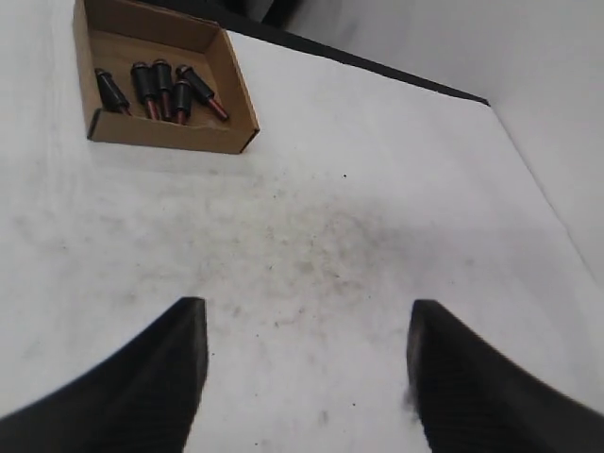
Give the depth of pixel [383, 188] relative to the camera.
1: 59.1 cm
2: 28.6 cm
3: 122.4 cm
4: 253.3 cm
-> 1: 59.1 cm
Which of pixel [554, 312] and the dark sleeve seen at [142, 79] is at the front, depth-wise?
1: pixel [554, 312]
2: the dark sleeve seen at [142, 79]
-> 2: the dark sleeve seen at [142, 79]
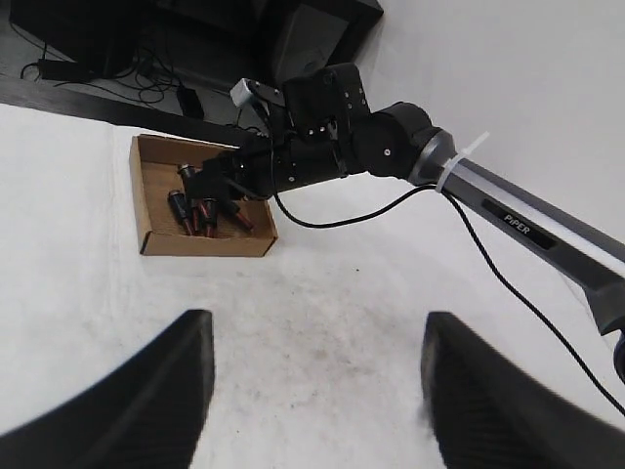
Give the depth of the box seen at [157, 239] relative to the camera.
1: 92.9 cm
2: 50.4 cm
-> 2: 50.4 cm
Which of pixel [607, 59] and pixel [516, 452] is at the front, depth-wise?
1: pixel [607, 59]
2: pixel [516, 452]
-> 2: pixel [516, 452]
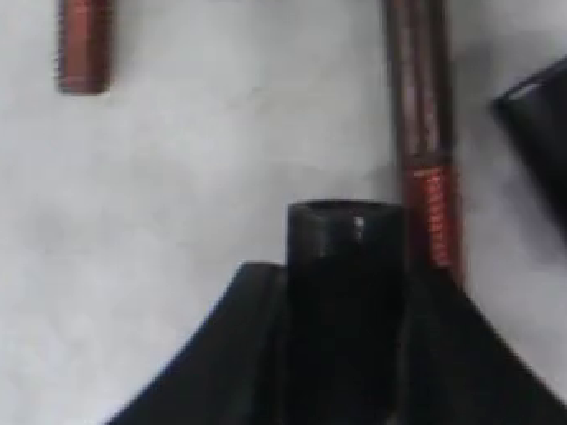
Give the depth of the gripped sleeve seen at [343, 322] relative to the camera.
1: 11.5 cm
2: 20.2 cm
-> 1: 11.5 cm
